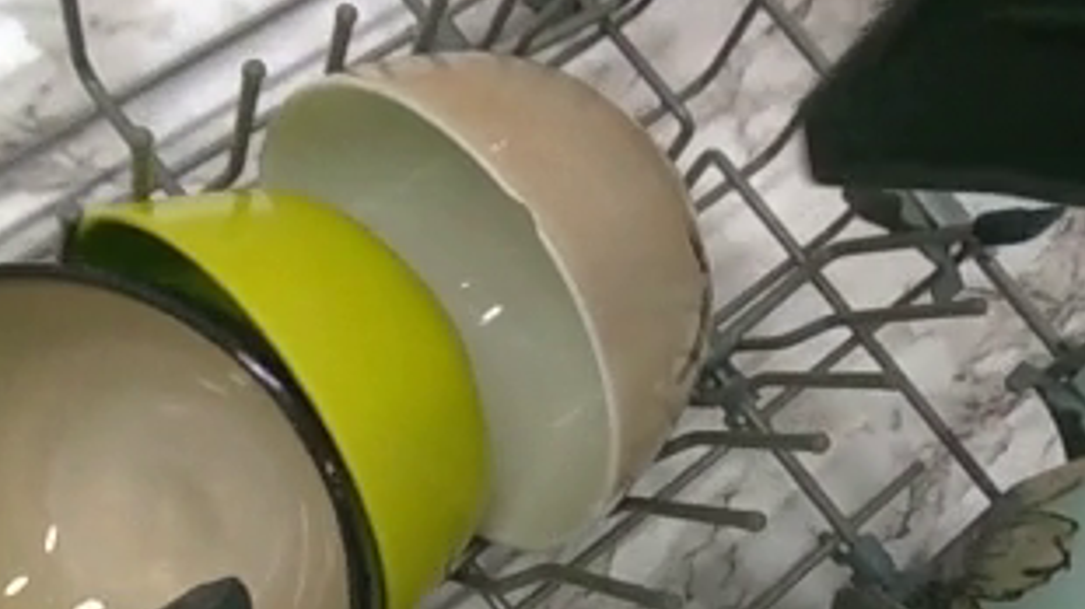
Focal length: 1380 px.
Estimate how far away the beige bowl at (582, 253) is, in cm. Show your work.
Actual size: about 9.9 cm
Edges: (393, 60), (650, 464)
Size in the image = sqrt((650 - 393)^2 + (464 - 60)^2) = 479 px
Distance from the camera = focal length * actual size / size in the image = 1380 * 9.9 / 479 = 28.5 cm
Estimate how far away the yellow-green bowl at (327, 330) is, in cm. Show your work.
Actual size: about 9.0 cm
Edges: (187, 196), (468, 540)
Size in the image = sqrt((468 - 187)^2 + (540 - 196)^2) = 444 px
Distance from the camera = focal length * actual size / size in the image = 1380 * 9.0 / 444 = 28.0 cm
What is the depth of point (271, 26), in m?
0.420
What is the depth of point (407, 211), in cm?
29.0
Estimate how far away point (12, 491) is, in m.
0.287
